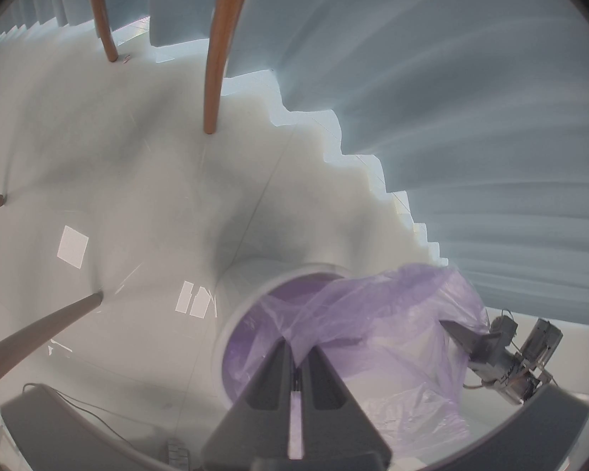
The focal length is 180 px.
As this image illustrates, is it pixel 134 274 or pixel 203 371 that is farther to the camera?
pixel 203 371

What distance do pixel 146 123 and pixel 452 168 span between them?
0.705 meters

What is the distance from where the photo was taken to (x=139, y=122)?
0.271 m

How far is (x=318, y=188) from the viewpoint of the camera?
0.476 metres

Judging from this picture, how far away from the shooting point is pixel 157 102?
0.932 ft

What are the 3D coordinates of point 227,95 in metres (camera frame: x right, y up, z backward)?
(-0.155, 0.329, -0.356)

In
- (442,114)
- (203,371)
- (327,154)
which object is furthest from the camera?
(327,154)

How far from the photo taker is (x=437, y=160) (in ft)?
1.261

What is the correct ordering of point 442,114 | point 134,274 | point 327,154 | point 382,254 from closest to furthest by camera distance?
point 442,114
point 134,274
point 327,154
point 382,254

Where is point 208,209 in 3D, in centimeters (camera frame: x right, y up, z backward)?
(-17.5, 5.5, -35.2)

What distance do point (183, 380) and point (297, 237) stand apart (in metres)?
0.444

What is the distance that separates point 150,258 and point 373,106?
1.829 feet

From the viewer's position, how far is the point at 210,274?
0.355 m

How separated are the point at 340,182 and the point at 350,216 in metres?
0.105

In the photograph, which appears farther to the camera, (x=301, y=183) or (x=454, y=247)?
(x=454, y=247)

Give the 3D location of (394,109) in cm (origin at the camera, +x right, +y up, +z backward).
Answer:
(20.2, 25.5, -30.1)

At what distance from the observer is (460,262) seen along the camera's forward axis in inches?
29.71

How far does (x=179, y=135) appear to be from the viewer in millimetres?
316

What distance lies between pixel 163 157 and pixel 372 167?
59.2 centimetres

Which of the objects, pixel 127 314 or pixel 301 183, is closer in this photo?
pixel 127 314

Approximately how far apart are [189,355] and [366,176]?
0.692 metres

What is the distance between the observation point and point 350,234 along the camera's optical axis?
53.2 cm

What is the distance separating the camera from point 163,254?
31.1cm
